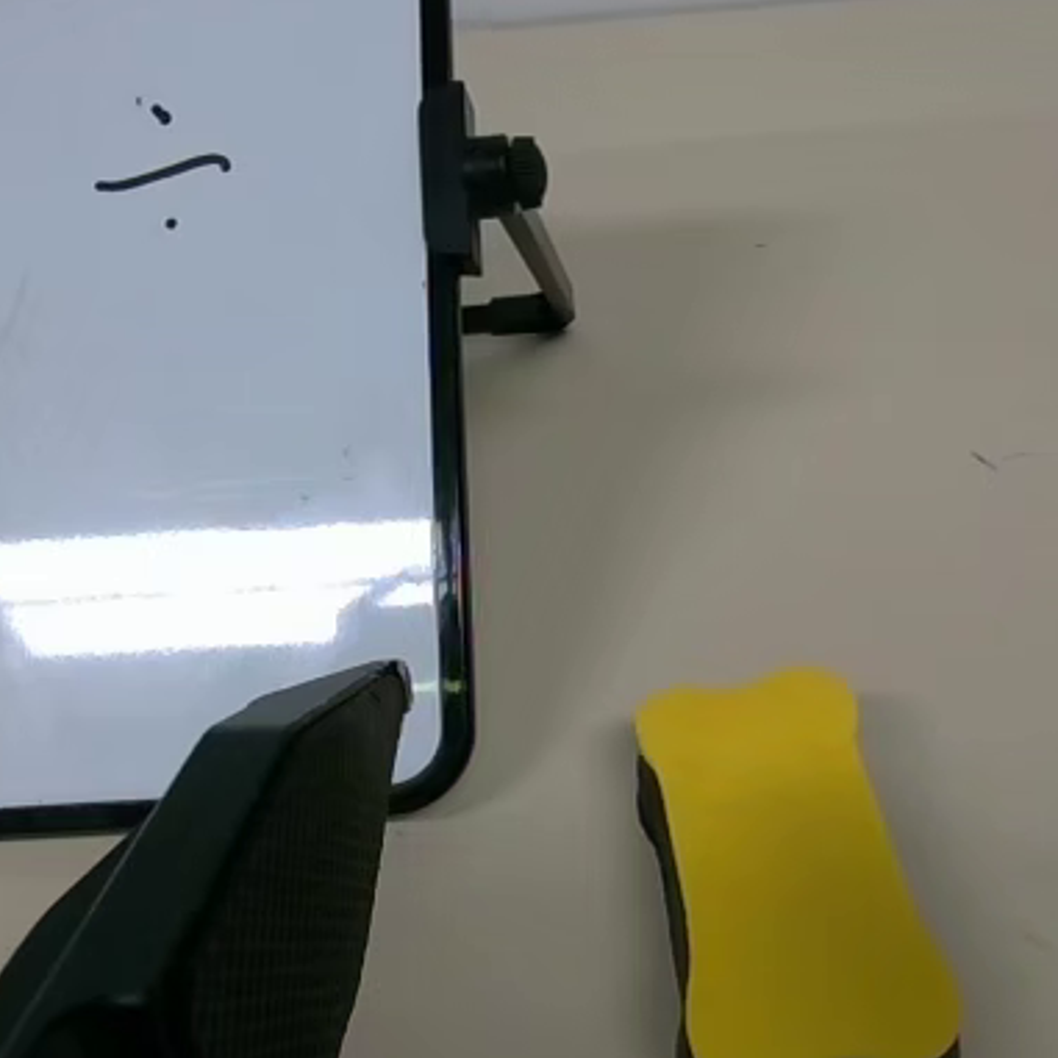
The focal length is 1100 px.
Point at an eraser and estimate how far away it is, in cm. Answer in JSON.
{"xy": [795, 892], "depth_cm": 15.3}
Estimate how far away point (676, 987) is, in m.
0.168
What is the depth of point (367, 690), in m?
0.094
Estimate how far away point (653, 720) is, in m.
0.177
